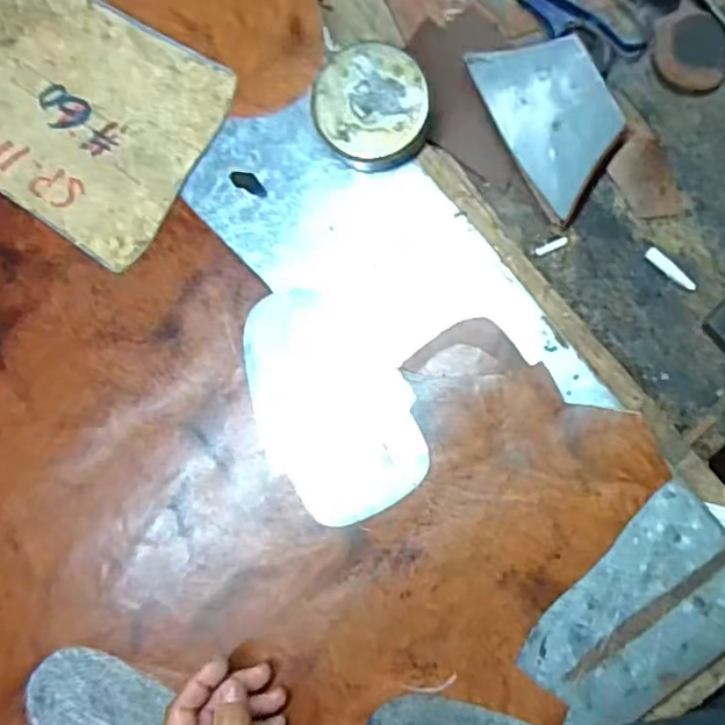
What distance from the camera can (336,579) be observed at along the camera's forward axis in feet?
1.513

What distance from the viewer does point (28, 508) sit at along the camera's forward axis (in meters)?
0.495

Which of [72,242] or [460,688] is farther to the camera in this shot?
[72,242]

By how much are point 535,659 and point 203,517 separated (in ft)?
0.798

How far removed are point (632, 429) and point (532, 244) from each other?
0.503 ft

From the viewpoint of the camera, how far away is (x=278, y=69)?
50.2cm

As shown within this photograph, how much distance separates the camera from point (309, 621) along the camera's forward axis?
0.460 m

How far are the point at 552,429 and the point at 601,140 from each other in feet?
0.657

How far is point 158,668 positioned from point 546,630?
262 millimetres

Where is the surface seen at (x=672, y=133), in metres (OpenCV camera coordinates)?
(0.225, -0.162, 0.487)

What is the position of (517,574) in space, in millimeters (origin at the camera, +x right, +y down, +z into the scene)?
(105, 142, 441)

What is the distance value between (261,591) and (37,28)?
41.0 centimetres

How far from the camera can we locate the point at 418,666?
17.66 inches

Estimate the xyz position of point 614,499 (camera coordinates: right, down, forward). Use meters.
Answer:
(0.167, 0.091, 0.433)

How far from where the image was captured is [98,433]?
495mm

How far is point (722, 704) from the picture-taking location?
0.433 meters

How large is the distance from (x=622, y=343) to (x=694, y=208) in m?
0.110

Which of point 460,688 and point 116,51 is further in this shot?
point 116,51

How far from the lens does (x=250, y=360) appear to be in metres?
0.488

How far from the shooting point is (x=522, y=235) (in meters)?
0.500
